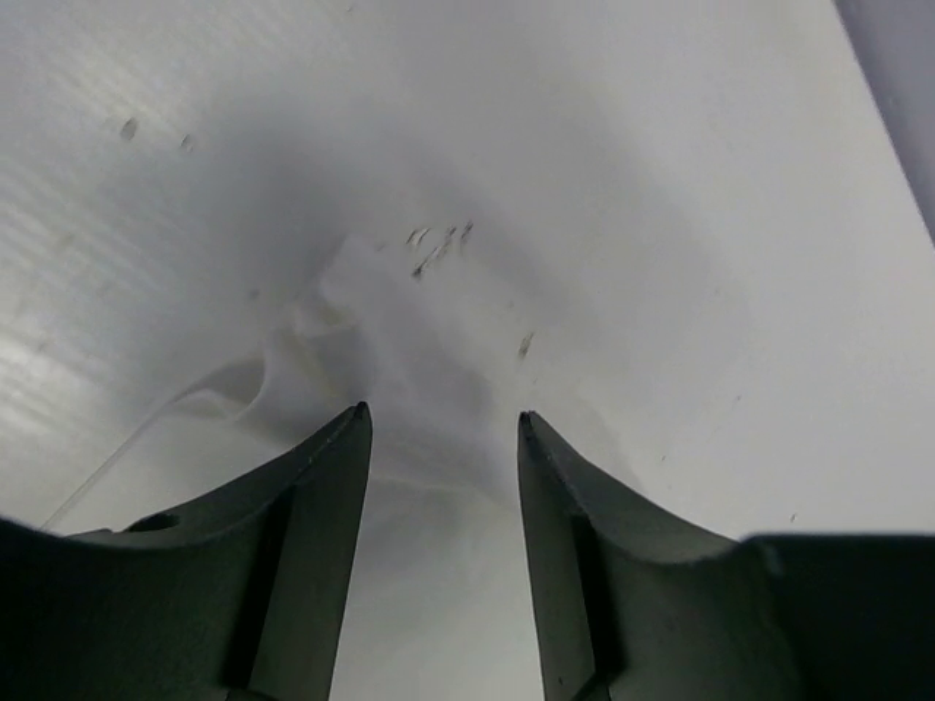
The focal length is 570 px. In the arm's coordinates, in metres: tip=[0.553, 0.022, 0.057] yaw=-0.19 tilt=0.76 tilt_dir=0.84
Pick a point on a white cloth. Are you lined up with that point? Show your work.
White cloth: at (396, 323)
Where the gripper would land if it went straight down: (395, 383)
Error right in the picture ≈ 0.001 m
Error up in the picture ≈ 0.020 m
Picture right, in the arm's axes = (cos(yaw), sin(yaw)) = (cos(-0.19), sin(-0.19)) = (0.982, -0.189)
Picture up, in the arm's axes = (-sin(yaw), cos(yaw)) = (0.189, 0.982)
Move = error right · picture right + error up · picture up = 0.001 · (0.982, -0.189) + 0.020 · (0.189, 0.982) = (0.005, 0.019) m
Target = tip + move = (0.553, 0.022) + (0.005, 0.019) = (0.558, 0.041) m
Distance to move = √(0.005² + 0.019²) = 0.01965 m
Lined up (within 0.02 m)? 0.01965 < 0.02, so yes
